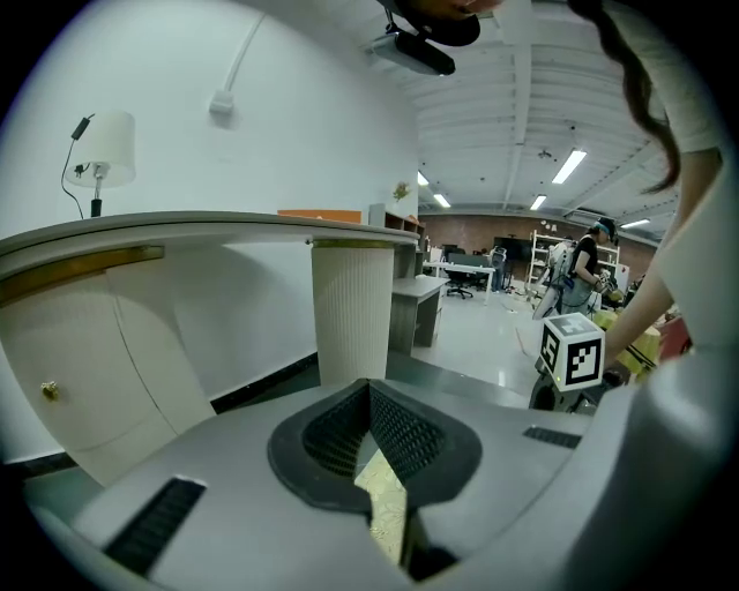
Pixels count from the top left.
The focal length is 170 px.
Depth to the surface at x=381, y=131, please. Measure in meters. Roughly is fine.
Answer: About 1.12 m
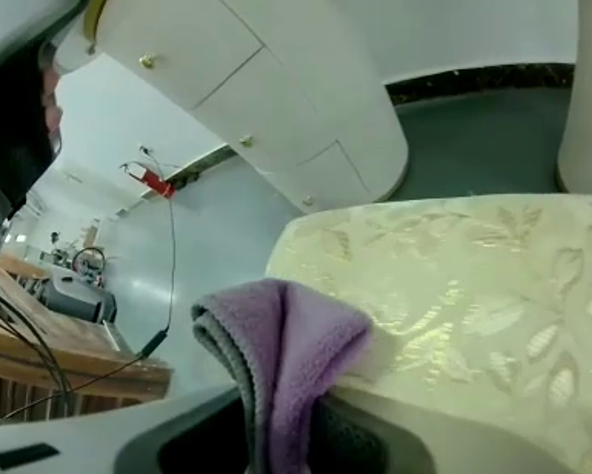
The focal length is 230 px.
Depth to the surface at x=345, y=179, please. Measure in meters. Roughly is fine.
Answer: About 0.55 m
